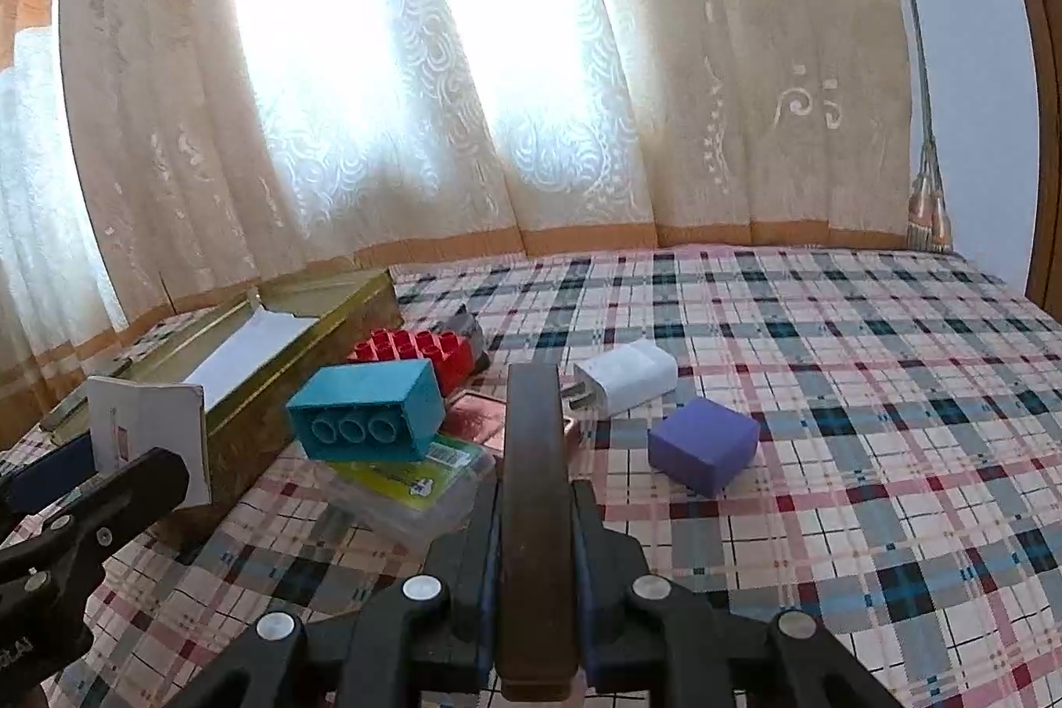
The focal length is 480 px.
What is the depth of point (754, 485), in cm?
19.3
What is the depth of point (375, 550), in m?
0.19
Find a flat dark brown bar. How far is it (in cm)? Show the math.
Location: (537, 503)
Edge pixels: (500, 531), (573, 531)
Apparent span = 573 - 500 = 73 px
Actual span: about 1.5 cm
Distance = focal length * actual span / apparent span = 480 * 1.5 / 73 = 9.9 cm
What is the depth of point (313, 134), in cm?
46.9
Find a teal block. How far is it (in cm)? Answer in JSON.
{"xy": [363, 410], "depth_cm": 20.3}
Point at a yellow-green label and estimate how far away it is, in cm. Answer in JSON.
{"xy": [414, 481], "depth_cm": 19.2}
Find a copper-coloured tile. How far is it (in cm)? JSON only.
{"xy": [477, 419], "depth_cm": 24.1}
